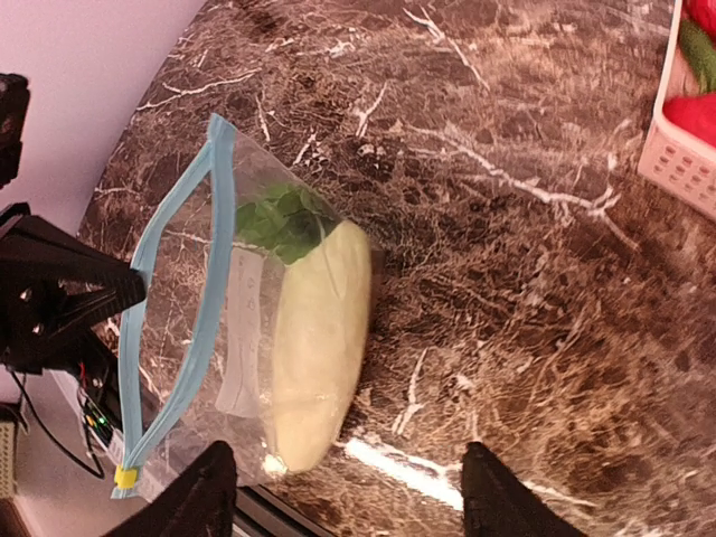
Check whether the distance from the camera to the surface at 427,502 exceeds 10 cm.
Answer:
Yep
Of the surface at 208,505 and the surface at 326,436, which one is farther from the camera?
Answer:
The surface at 326,436
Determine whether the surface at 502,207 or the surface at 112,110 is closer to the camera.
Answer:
The surface at 502,207
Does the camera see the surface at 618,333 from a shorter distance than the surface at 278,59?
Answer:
Yep
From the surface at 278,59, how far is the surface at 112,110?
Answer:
35.6 cm
